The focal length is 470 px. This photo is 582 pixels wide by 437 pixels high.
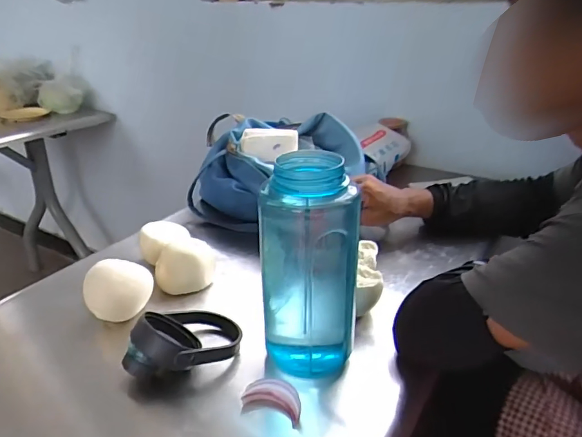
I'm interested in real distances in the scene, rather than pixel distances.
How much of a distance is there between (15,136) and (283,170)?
57.53 inches

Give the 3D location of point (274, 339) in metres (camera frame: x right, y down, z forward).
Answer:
(-0.018, 0.133, 0.518)

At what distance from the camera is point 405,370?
20.69 inches

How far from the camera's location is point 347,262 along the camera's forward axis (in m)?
0.468

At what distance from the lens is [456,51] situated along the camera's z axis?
3.283 feet

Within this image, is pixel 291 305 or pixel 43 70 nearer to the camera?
pixel 291 305

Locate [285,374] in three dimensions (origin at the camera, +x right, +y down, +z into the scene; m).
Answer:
(-0.006, 0.173, 0.521)

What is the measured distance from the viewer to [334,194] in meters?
0.450

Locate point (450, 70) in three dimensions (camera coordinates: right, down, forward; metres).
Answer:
(0.347, -0.322, 1.027)

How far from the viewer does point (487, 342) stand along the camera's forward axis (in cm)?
46.3

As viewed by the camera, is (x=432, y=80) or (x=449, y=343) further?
(x=432, y=80)

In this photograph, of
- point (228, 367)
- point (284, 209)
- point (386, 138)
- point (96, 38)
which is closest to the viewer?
point (284, 209)

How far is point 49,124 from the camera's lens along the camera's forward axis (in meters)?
1.630

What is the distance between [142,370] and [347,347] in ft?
0.734

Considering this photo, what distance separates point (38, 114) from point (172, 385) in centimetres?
140.4

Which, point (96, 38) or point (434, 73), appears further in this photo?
point (96, 38)

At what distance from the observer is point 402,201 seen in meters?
0.778

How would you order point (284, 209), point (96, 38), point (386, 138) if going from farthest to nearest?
point (96, 38) → point (386, 138) → point (284, 209)

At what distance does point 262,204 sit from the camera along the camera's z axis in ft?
1.531

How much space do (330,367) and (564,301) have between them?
1.322 feet

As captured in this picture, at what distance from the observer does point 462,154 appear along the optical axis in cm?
101.0

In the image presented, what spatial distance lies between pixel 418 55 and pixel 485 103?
0.554 meters

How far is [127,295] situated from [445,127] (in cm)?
78.3
